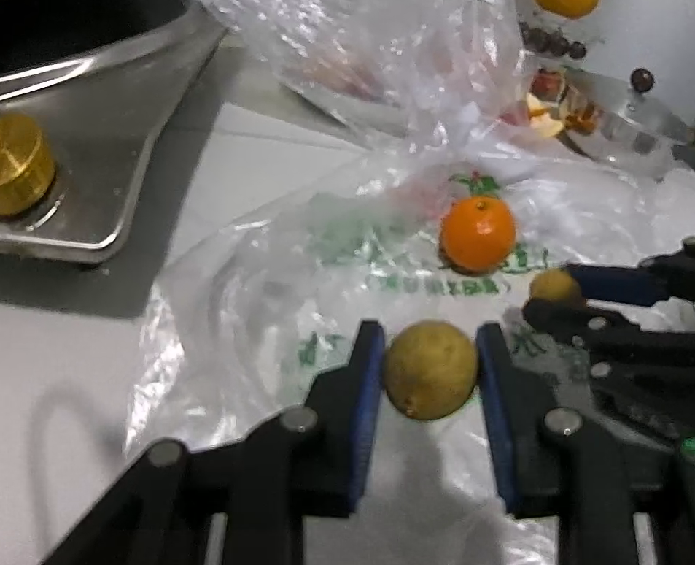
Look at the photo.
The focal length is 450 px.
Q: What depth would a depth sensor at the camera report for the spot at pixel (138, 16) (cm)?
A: 26.5
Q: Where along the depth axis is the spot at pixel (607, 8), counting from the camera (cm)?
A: 54.0
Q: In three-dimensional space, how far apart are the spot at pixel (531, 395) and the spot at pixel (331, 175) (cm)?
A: 19.3
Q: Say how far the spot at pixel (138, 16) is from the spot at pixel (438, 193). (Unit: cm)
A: 25.9
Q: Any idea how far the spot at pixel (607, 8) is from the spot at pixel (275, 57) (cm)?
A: 59.3
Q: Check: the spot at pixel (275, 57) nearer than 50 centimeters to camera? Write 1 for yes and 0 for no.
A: 1
